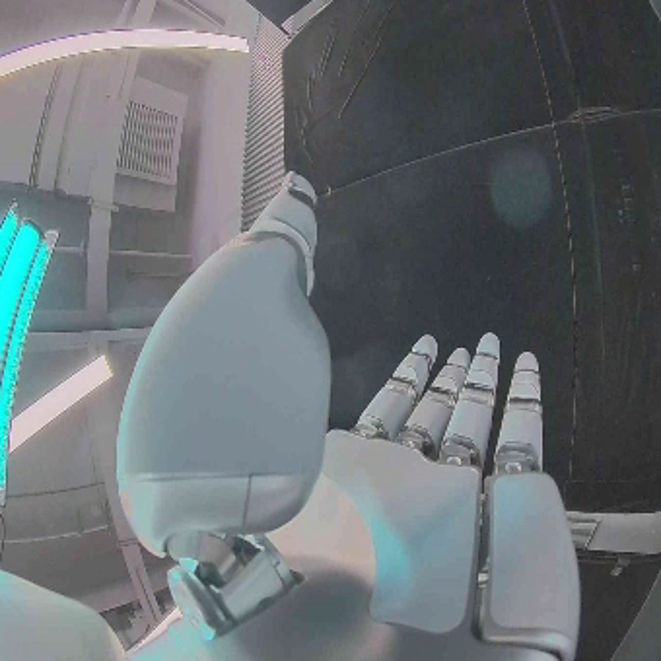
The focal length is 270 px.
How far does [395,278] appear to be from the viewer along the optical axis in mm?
726

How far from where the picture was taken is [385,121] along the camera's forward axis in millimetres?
702

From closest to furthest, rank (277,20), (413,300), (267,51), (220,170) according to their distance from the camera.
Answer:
(413,300), (277,20), (267,51), (220,170)

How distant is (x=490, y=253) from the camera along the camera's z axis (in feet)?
1.748

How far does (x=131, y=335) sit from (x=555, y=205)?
223.3 cm

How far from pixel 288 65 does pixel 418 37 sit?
2.357 feet

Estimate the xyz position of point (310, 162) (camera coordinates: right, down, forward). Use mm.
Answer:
(-87, -538, 967)

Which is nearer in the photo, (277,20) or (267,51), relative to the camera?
(277,20)

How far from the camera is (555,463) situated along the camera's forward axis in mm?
440

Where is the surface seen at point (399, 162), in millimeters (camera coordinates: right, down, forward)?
(202, -392, 689)

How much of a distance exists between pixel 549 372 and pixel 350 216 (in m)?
0.670

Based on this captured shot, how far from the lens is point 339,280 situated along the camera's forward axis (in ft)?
2.900

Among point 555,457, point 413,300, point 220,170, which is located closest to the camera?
point 555,457

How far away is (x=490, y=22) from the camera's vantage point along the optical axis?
1.365 feet

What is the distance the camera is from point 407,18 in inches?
22.88

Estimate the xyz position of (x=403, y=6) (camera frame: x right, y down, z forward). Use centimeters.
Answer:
(23.7, -84.9, 58.0)

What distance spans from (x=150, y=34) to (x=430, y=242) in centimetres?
159.3

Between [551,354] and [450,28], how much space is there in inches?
29.62

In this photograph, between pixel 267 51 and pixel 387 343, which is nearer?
pixel 387 343

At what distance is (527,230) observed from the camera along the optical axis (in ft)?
1.528

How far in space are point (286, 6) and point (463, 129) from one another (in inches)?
41.15

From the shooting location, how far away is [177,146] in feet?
5.157

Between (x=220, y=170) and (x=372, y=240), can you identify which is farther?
(x=220, y=170)
